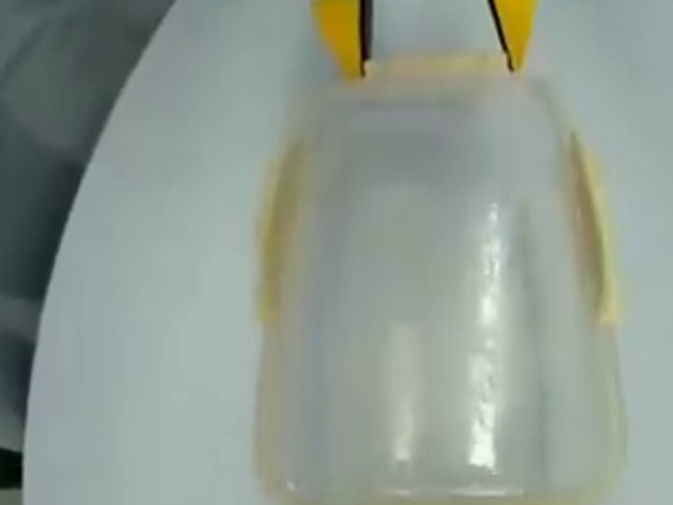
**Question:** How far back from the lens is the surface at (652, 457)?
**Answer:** 16.7 centimeters

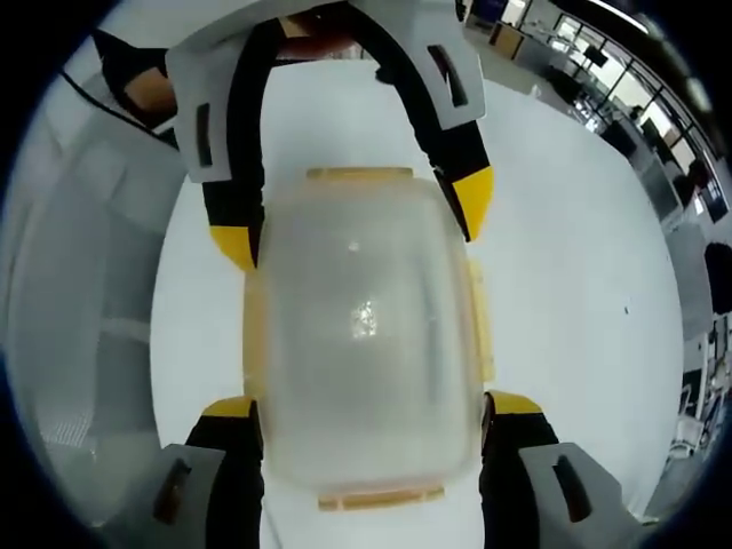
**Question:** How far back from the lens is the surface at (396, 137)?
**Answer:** 23.5 centimeters

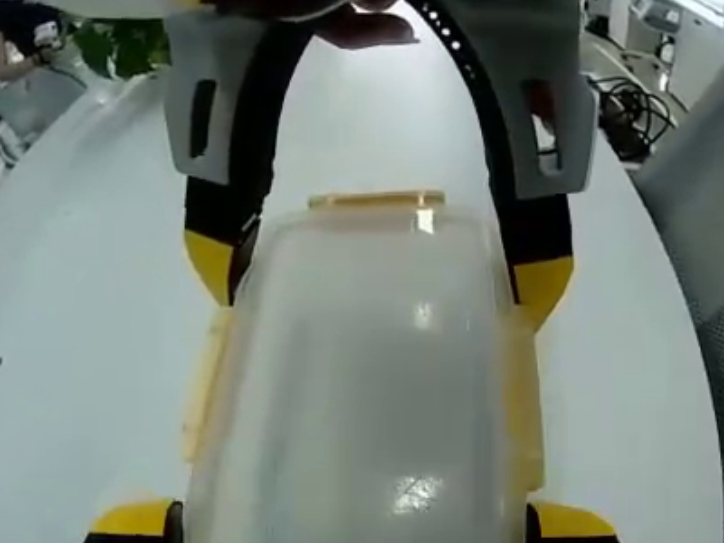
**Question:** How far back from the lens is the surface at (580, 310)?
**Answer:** 19.9 centimeters

